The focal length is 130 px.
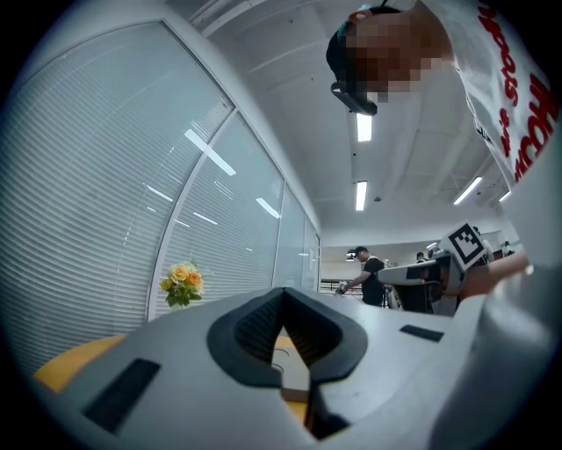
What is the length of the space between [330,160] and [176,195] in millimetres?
2912

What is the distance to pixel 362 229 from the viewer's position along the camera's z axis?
3863mm

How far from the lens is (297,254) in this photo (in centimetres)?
198.2

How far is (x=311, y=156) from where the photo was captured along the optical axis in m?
2.59

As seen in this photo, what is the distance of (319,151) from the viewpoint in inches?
97.55

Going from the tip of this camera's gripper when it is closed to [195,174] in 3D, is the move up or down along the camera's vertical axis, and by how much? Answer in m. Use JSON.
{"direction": "up", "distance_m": 0.330}

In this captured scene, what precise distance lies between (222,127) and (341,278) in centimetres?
602.4

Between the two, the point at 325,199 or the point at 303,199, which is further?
the point at 325,199

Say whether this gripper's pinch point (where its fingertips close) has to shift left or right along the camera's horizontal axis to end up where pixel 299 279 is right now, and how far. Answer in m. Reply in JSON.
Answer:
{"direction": "right", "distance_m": 0.282}

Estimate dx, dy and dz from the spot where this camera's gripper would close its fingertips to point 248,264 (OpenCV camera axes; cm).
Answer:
(-26.7, 26.6, 89.0)

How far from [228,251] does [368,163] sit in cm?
335.3

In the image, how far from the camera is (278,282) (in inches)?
55.32

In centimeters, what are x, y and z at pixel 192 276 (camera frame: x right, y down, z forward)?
(-23.6, 13.8, 30.0)

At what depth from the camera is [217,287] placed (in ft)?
2.34

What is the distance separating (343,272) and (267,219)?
5.17m

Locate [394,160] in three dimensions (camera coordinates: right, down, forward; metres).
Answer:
(2.623, -1.494, 2.351)

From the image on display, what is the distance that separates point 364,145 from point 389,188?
5.905 feet

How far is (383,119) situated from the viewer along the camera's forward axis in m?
1.64

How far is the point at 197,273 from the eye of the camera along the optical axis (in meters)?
0.32

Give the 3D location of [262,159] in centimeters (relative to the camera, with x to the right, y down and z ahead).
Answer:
(-20.2, -66.5, 126.6)

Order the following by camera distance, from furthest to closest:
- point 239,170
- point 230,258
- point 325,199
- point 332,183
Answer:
point 325,199, point 332,183, point 239,170, point 230,258

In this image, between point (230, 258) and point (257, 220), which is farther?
point (257, 220)

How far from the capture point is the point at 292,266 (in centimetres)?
180.9

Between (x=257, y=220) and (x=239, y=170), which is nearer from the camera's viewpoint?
(x=239, y=170)

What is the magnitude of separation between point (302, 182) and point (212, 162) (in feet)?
6.58

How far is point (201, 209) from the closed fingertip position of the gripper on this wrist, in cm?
73.4

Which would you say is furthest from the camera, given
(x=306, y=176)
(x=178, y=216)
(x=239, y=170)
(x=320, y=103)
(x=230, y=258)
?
(x=306, y=176)
